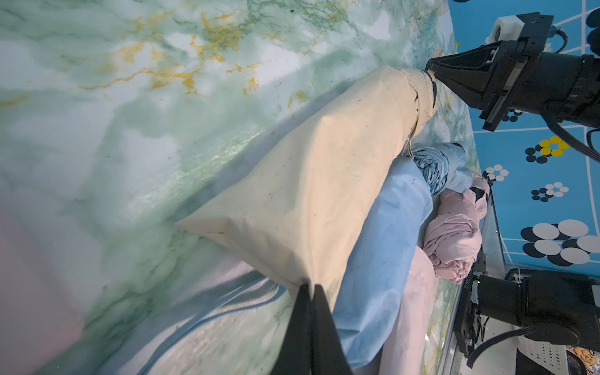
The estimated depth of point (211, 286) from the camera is 4.6 in.
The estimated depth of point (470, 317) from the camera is 14.7 in.
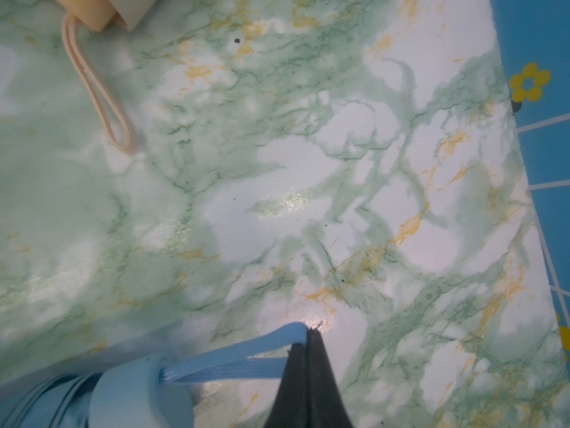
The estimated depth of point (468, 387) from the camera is 7.2 in.
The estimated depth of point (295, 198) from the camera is 5.9 in.
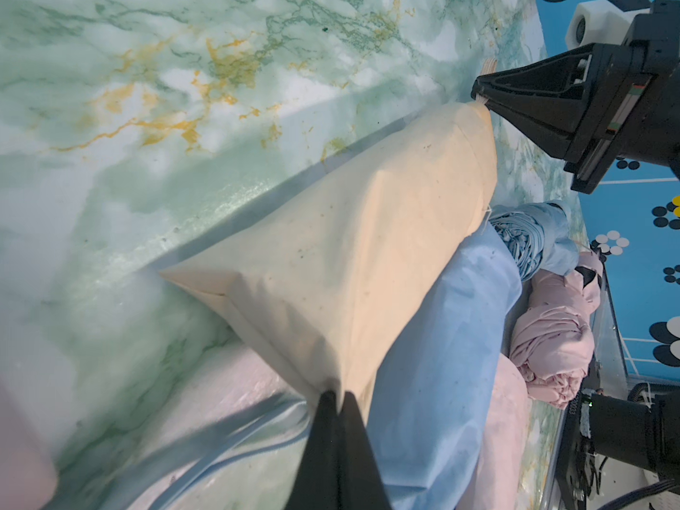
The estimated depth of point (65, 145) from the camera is 3.5 in.
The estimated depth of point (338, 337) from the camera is 3.9 in.
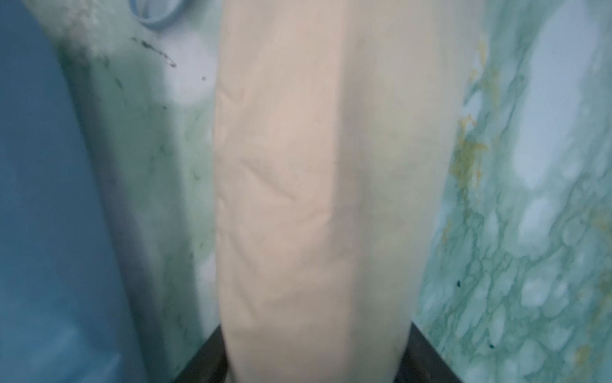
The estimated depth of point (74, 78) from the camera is 3.0 in.
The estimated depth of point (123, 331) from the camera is 3.2 in.
